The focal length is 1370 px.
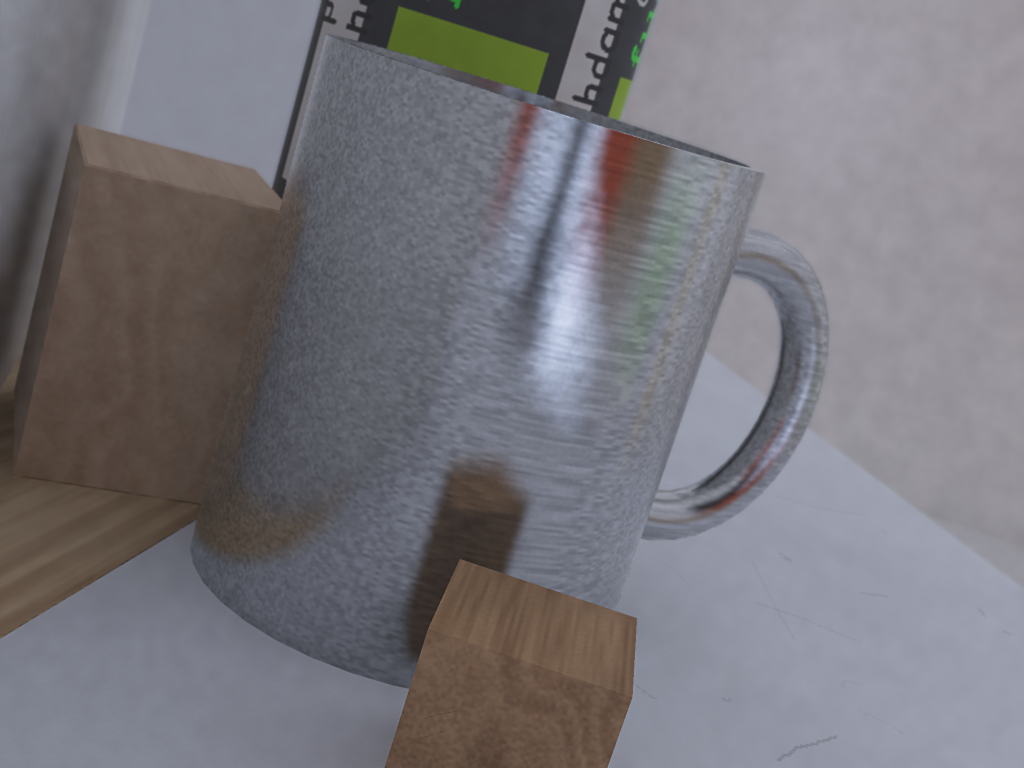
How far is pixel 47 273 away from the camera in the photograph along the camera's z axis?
10.53 inches

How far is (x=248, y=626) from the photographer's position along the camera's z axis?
22.1 centimetres

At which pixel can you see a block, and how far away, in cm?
(139, 317), 24.7 cm

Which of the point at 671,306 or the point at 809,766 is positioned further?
the point at 809,766

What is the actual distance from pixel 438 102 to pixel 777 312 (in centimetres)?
9.7

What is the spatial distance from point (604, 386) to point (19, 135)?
0.103 metres

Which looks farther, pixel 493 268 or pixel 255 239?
pixel 255 239

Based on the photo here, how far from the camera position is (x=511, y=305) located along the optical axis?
0.202 metres

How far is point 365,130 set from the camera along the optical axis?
20.6cm

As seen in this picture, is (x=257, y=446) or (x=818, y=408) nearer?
(x=257, y=446)

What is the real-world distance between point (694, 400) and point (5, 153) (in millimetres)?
330

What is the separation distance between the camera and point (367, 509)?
0.211 metres

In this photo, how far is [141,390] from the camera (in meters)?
0.252

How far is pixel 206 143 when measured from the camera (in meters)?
0.764

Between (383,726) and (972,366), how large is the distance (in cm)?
314.4

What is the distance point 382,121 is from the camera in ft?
0.669

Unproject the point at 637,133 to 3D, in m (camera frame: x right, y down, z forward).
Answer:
(0.024, -0.049, 0.265)

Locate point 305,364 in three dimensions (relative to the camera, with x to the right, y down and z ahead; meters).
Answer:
(-0.032, -0.003, 0.214)
